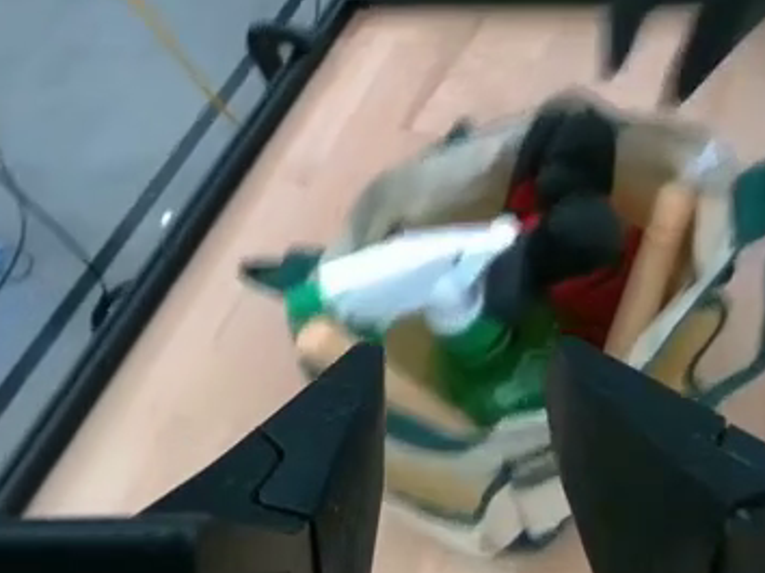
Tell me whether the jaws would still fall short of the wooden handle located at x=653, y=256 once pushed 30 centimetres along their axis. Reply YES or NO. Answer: NO.
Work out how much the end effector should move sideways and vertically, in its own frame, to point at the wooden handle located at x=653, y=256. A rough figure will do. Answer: 9 centimetres right and 5 centimetres down.
